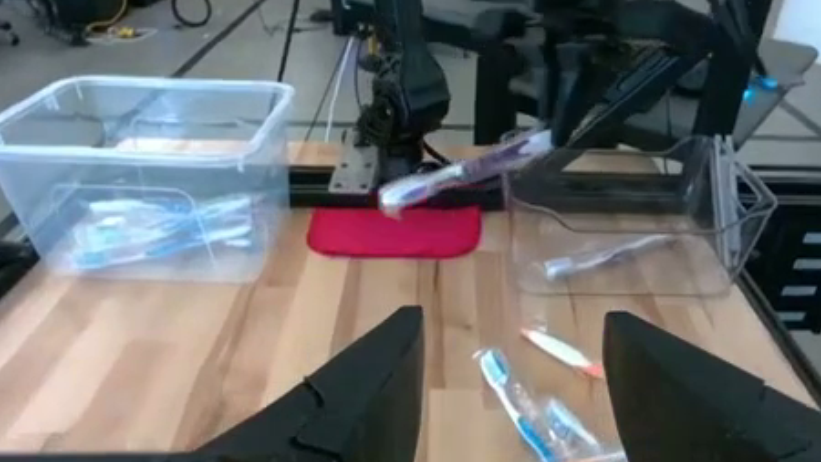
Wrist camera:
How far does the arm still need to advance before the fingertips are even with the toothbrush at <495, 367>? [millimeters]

326 mm

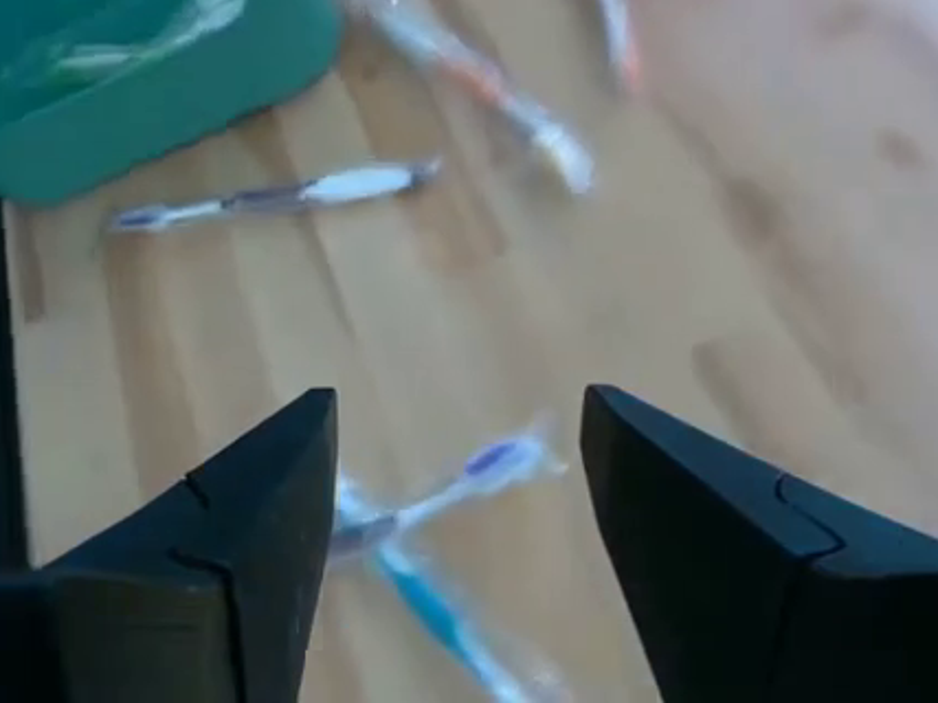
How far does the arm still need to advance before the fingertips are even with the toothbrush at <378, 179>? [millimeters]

279 mm

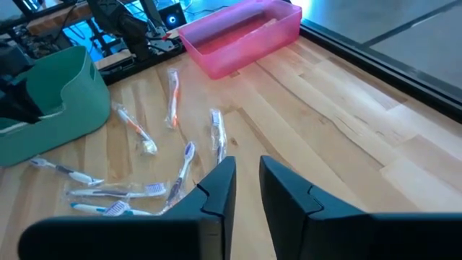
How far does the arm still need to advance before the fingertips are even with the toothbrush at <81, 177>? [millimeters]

246 mm

